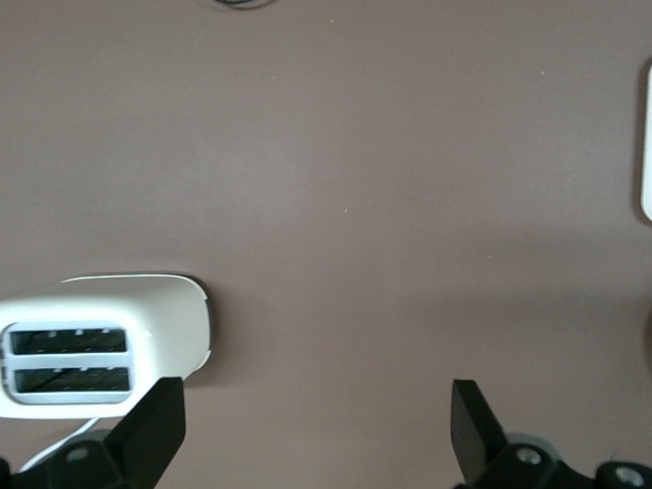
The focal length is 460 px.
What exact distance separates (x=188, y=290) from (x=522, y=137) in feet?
1.554

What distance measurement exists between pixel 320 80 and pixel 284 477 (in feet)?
1.782

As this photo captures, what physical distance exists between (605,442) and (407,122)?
0.499 m

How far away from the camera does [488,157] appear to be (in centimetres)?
57.5

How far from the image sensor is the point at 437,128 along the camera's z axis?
1.896ft

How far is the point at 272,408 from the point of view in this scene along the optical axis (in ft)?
2.072

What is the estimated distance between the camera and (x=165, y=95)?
0.610m

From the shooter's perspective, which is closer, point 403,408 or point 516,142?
point 516,142

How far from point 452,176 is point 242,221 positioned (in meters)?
0.283

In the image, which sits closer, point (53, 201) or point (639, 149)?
point (639, 149)

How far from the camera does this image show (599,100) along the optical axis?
554 mm

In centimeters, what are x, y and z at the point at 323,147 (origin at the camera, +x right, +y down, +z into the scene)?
(-0.3, -12.8, 59.5)

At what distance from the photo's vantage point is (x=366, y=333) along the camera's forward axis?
610 millimetres

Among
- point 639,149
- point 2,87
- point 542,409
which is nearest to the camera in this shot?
point 639,149

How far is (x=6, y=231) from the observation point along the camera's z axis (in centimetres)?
65.0

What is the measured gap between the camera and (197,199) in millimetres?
618

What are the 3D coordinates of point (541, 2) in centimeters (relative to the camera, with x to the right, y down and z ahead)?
(27.2, -30.5, 55.2)

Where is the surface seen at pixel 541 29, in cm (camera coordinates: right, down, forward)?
(27.3, -27.2, 55.4)

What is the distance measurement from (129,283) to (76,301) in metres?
0.093

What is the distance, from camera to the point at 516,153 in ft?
1.872

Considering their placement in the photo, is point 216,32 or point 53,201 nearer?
point 216,32

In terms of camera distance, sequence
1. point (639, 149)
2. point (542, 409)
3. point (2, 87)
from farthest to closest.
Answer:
1. point (2, 87)
2. point (542, 409)
3. point (639, 149)

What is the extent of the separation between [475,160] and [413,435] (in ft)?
1.239
